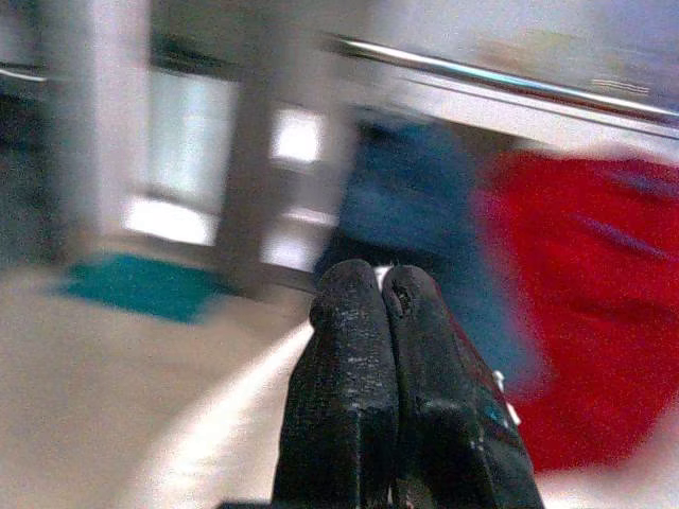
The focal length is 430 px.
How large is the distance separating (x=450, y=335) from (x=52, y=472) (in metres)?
1.023

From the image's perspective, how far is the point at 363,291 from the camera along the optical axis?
7.5 cm

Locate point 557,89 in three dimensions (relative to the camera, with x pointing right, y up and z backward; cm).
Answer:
(25.5, 19.6, -51.0)

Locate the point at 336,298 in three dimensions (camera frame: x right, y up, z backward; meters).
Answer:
(-0.001, -0.008, -0.073)

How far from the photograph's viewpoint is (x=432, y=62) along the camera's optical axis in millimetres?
520

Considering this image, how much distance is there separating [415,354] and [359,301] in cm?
1.3

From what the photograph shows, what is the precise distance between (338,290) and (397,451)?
2.8 centimetres

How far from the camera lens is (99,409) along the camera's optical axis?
2.956 ft

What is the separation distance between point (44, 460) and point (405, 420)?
103.4 centimetres

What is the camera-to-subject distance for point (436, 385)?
2.35 inches

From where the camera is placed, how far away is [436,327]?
69mm

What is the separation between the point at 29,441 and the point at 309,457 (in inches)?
41.56

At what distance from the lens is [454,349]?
6.5 centimetres

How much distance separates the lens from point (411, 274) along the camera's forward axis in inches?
3.32

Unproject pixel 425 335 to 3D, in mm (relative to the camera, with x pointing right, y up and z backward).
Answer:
(13, -13, -68)

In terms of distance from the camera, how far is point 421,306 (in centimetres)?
7.4

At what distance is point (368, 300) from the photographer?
0.240 feet
